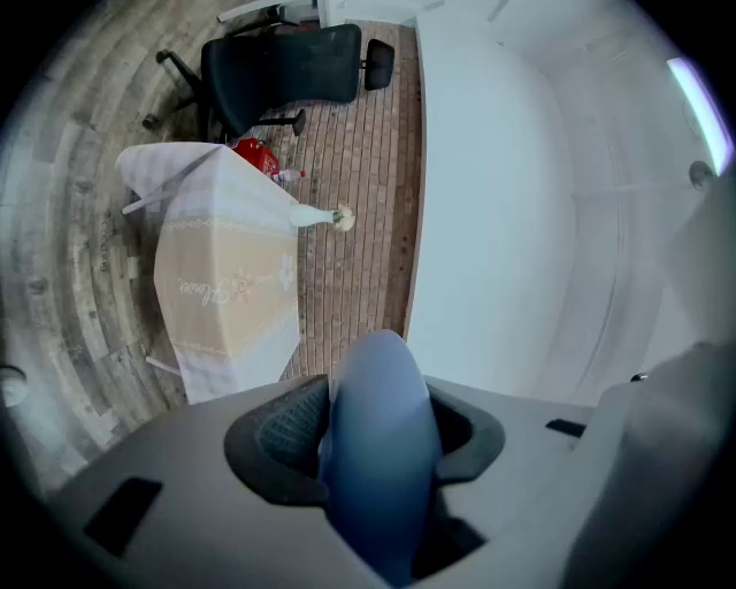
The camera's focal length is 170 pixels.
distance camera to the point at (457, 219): 103.2 cm
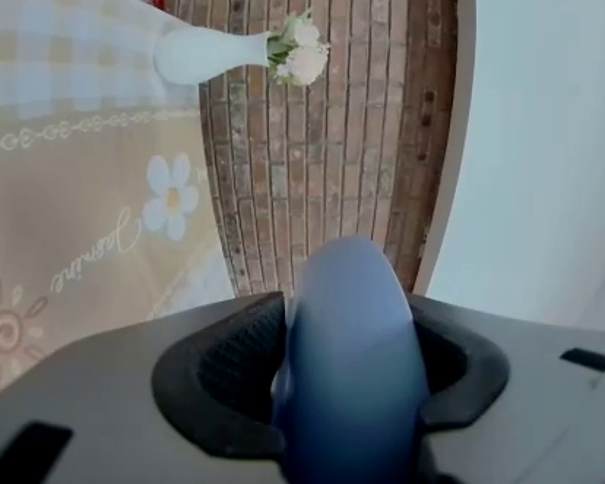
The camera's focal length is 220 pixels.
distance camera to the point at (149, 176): 38.4 cm
